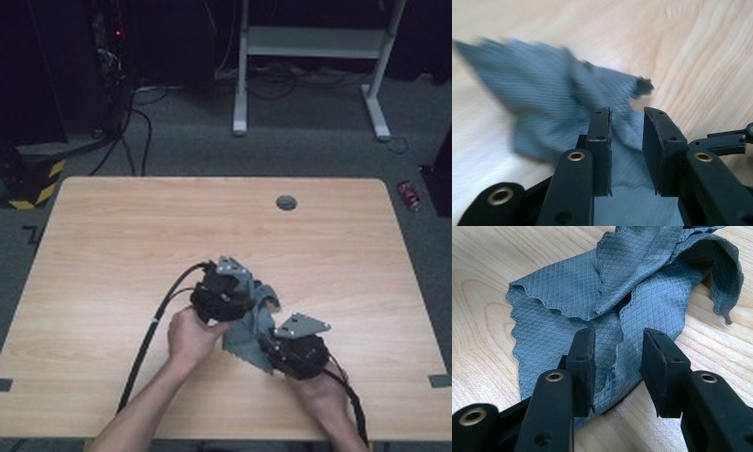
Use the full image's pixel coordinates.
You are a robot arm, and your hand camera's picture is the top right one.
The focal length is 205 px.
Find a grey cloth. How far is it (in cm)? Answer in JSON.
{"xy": [549, 108], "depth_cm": 13.5}
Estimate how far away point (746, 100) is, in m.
0.20
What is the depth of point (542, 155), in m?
0.14
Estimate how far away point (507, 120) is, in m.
0.15
